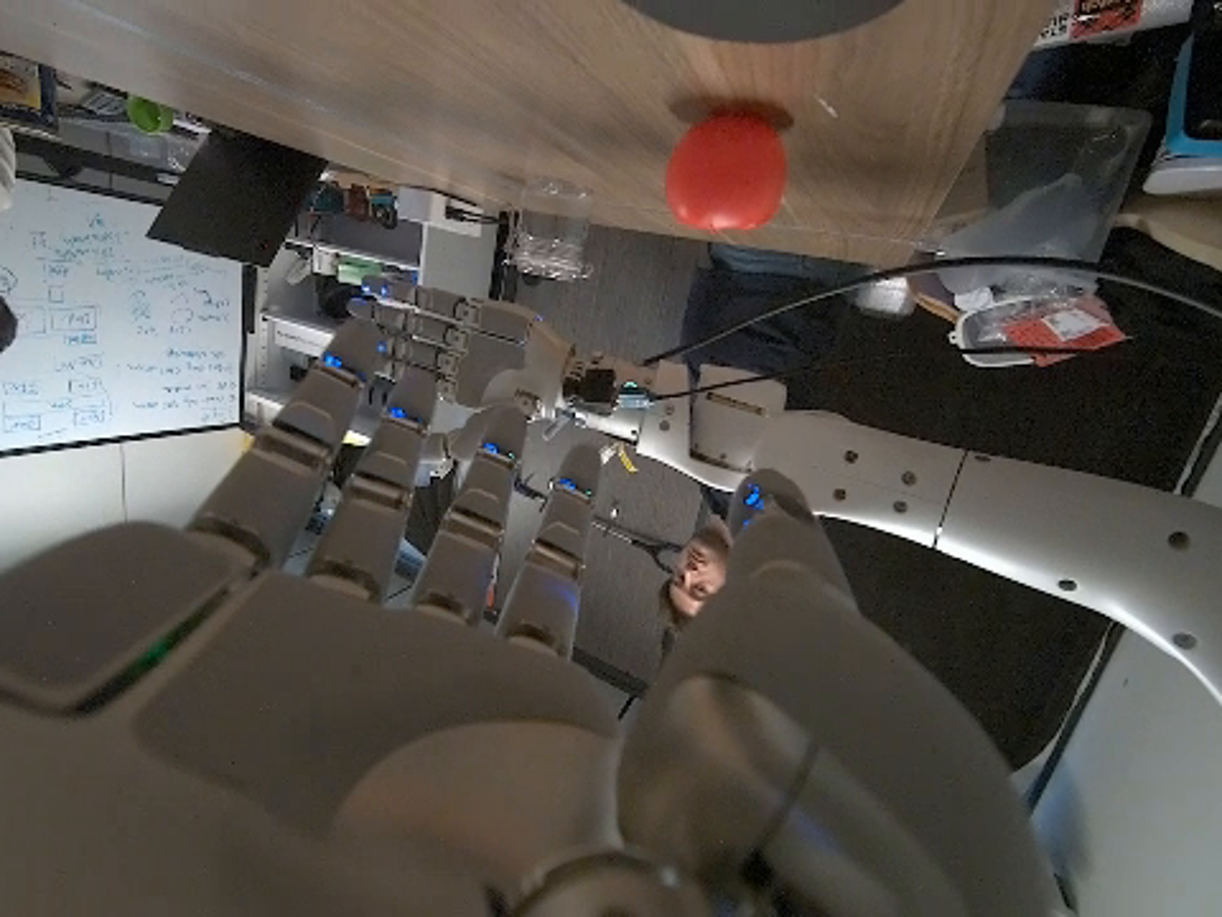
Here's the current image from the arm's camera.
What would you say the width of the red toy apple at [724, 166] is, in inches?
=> Approximately 2.4 inches.
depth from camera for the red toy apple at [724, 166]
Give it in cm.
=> Approximately 28.2 centimeters.
